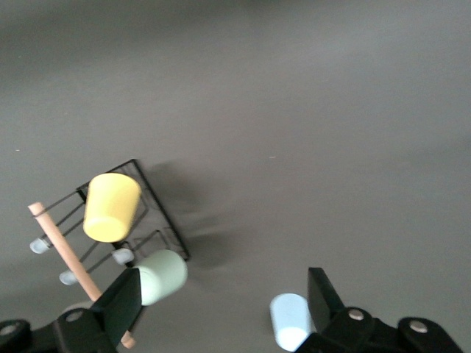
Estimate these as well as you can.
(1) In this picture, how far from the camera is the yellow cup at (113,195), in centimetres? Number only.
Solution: 41.8
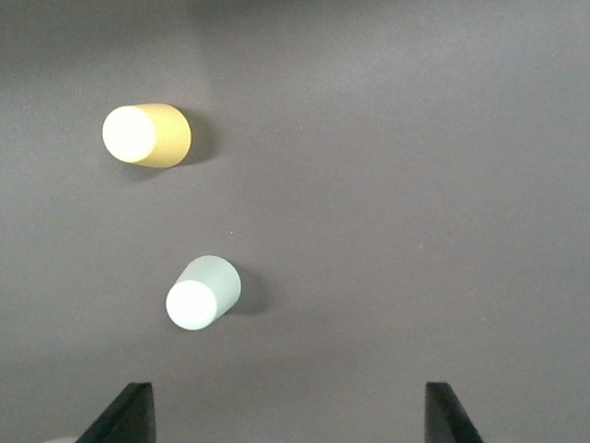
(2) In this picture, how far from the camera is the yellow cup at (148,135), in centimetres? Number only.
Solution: 47.4
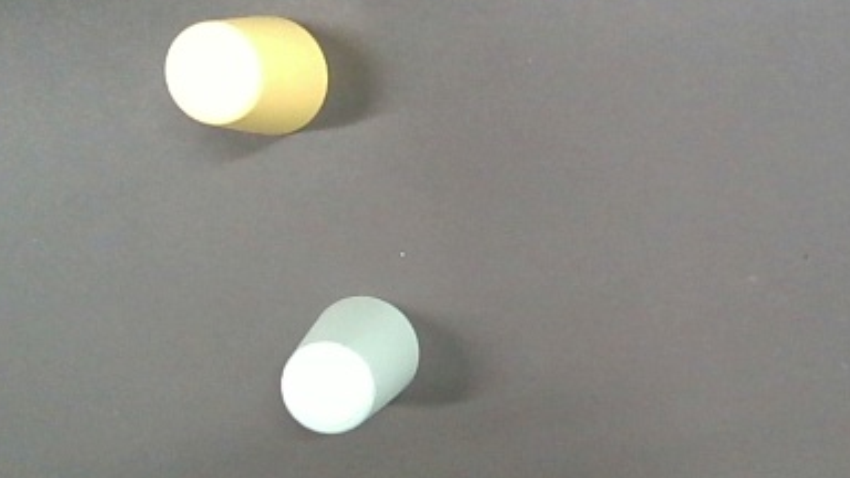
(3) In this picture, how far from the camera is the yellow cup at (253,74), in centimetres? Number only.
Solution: 47.6
